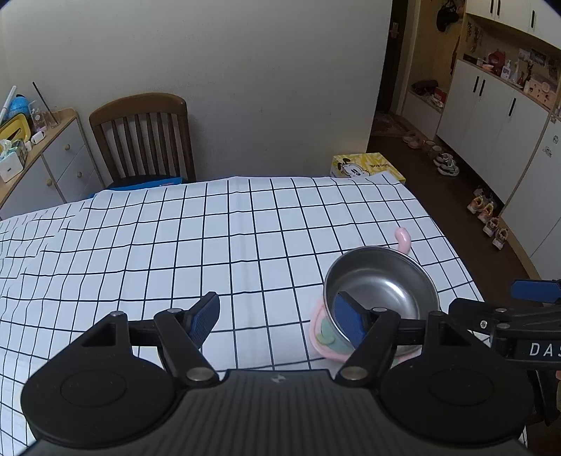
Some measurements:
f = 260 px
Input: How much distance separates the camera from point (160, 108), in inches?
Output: Roughly 30.7 in.
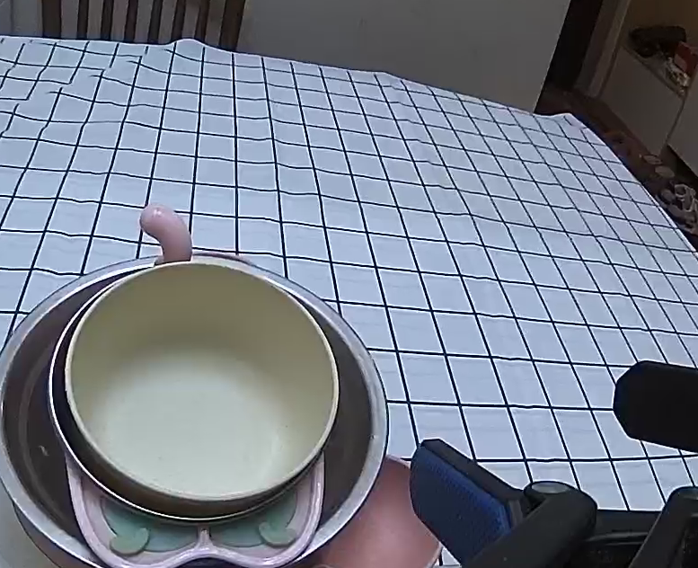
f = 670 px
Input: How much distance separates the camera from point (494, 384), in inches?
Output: Roughly 18.7 in.
